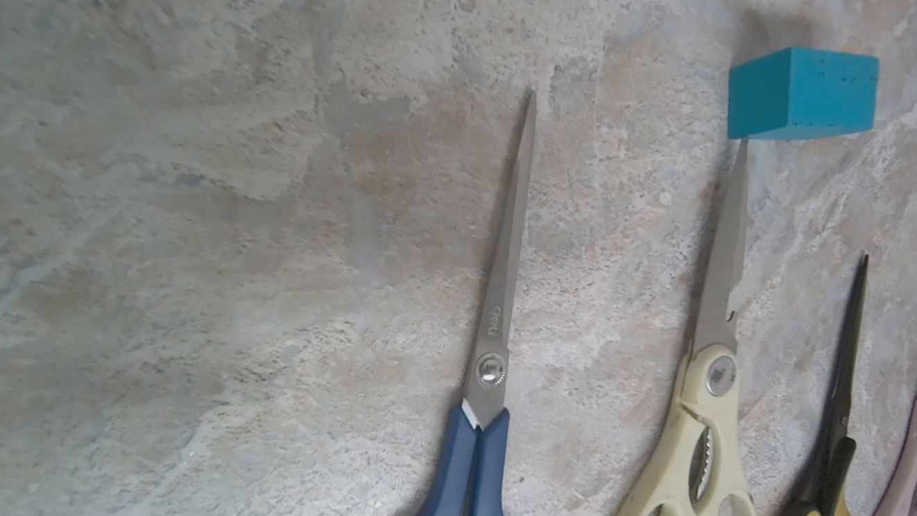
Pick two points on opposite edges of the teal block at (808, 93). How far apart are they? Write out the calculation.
Actual size ≈ 5.4 cm
Endpoints: (728, 92), (876, 94)
Size in pixels = √((876 - 728)² + (94 - 92)²) = 148 px
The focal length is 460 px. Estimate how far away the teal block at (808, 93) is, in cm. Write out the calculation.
Depth = focal length × actual size / size in pixels = 460 × 5.4 / 148 = 16.8 cm
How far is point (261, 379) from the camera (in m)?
0.128
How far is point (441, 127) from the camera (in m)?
0.137
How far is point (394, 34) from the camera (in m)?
0.128
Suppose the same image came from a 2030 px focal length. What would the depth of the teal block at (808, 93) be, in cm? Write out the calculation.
Depth = focal length × actual size / size in pixels = 2030 × 5.4 / 148 = 74.1 cm
